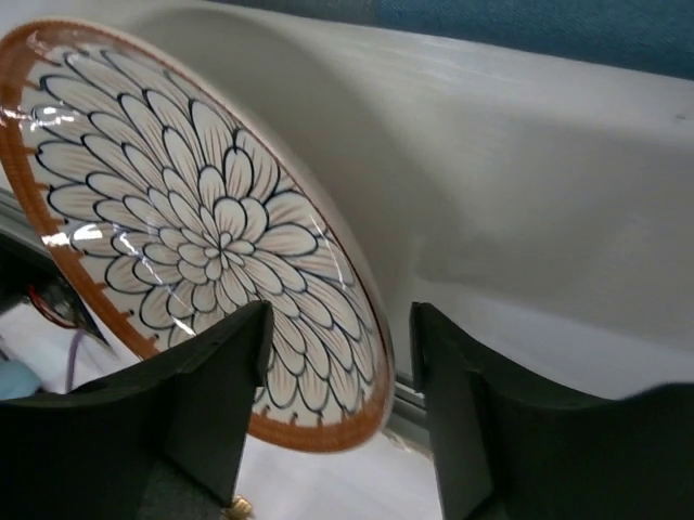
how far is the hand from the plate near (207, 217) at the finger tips 83 mm
